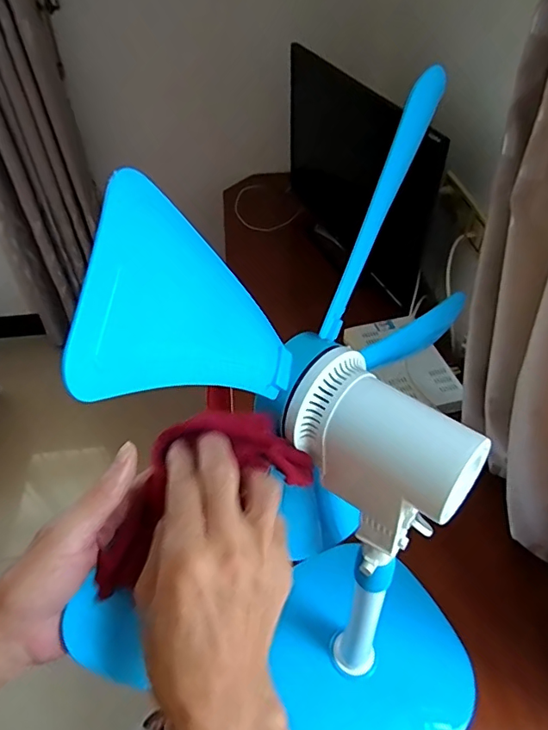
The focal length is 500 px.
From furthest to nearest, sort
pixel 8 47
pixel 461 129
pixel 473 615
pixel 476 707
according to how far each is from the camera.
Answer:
pixel 8 47
pixel 461 129
pixel 473 615
pixel 476 707

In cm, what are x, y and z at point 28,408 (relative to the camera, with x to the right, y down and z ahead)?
(-109.1, 19.4, 221.3)

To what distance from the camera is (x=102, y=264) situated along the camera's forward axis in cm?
20.0

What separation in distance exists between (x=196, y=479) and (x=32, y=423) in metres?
2.174

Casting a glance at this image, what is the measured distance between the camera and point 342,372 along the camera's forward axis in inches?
14.23

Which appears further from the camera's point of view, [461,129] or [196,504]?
[461,129]

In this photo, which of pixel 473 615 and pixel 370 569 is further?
pixel 473 615

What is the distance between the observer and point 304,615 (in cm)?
76.5

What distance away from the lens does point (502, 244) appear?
28.65 inches

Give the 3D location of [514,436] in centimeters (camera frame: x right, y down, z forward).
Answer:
(36.2, 10.8, 74.8)

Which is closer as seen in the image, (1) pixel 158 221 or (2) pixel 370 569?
(1) pixel 158 221

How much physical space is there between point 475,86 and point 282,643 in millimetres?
1051

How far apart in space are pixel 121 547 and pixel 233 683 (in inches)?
4.30

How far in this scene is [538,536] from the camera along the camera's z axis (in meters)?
0.785

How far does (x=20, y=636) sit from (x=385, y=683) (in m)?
0.595

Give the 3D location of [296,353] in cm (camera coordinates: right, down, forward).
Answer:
(1.7, -0.9, 37.8)

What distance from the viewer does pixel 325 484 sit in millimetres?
391

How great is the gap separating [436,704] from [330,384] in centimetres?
60.4

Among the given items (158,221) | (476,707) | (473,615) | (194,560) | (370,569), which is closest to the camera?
(158,221)

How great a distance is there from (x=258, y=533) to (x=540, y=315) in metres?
0.500

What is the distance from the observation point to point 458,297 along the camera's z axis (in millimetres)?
516

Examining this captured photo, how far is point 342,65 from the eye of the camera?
4.113ft

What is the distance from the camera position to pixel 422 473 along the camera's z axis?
32.2cm
